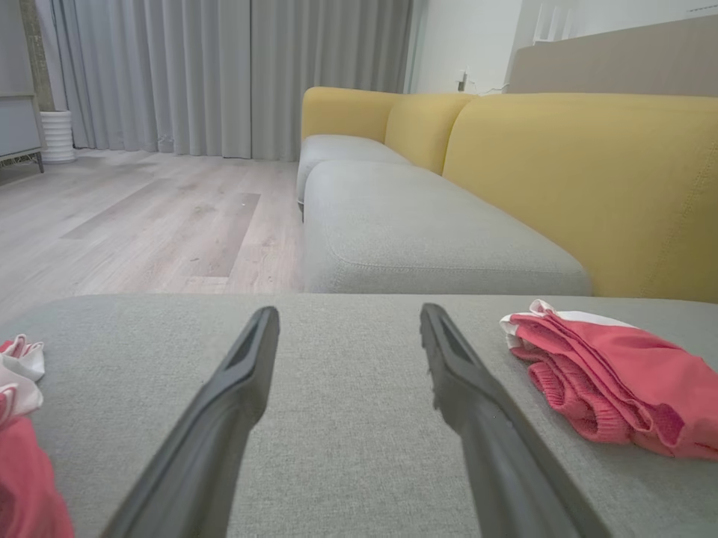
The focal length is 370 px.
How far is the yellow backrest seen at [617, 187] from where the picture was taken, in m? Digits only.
0.76
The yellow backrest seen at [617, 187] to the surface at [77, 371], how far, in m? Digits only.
0.94
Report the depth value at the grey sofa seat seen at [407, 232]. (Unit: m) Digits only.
0.76
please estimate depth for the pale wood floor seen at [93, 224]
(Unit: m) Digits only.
1.60
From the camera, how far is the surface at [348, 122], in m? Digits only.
2.79
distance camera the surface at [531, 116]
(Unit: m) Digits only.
1.10
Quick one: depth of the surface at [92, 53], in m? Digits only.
3.07
